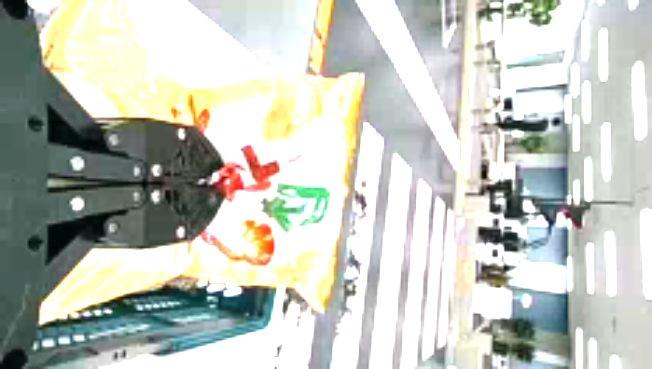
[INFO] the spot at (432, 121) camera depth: 467cm.
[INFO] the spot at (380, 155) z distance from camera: 302cm.
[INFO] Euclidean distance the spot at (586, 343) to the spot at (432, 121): 843cm.
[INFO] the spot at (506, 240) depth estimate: 862cm.
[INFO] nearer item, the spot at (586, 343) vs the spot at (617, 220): The spot at (617, 220).
